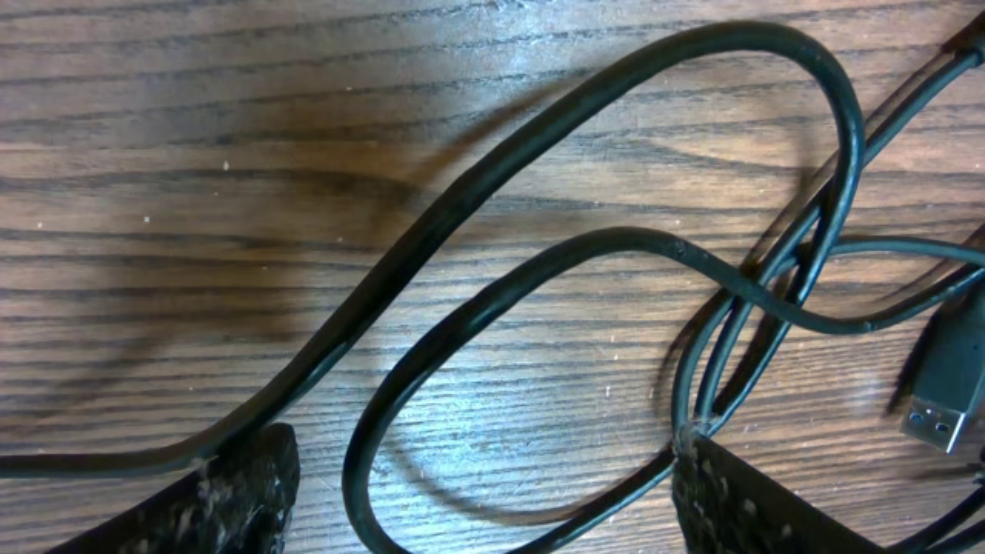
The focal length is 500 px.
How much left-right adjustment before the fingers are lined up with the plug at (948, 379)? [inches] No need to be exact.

It's 5 inches to the right.

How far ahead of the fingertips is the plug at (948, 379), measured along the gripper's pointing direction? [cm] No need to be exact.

4 centimetres.

